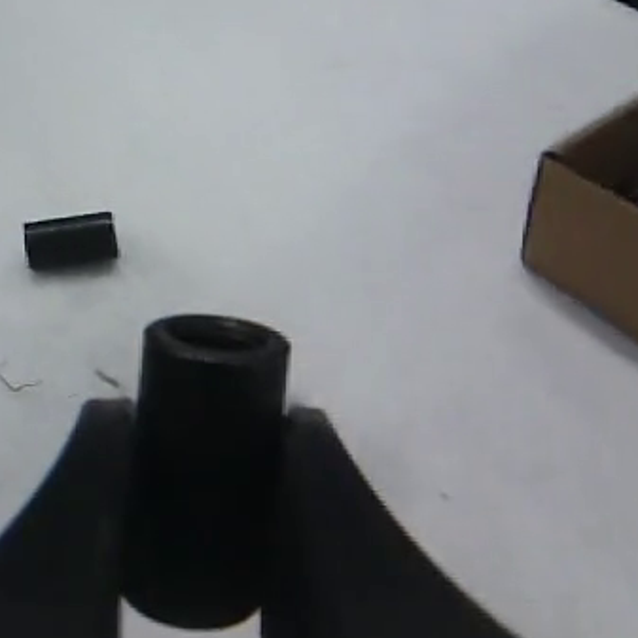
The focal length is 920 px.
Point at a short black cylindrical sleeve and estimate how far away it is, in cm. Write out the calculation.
Position in the image: (207, 472)
Edge pixels: (188, 629), (221, 316)
Apparent span = sqrt((221 - 188)**2 + (629 - 316)**2) = 315 px
Real span ~ 3.7 cm
Depth = focal length * real span / apparent span = 920 * 3.7 / 315 = 10.8 cm
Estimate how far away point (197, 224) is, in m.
0.362
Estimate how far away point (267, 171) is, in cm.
38.3
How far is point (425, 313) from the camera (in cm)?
32.1
